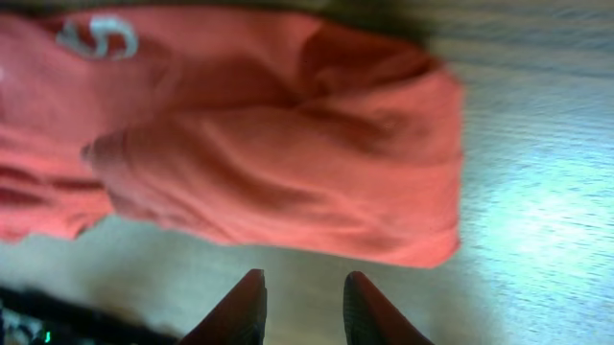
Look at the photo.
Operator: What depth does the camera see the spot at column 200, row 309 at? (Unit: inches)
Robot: 12.3 in
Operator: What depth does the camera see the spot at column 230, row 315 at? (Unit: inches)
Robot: 2.6 in
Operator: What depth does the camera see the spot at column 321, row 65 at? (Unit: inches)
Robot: 5.9 in
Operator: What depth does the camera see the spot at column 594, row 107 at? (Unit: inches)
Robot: 5.2 in
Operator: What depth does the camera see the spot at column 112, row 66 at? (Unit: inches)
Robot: 6.8 in
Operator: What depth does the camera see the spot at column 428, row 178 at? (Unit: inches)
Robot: 5.4 in
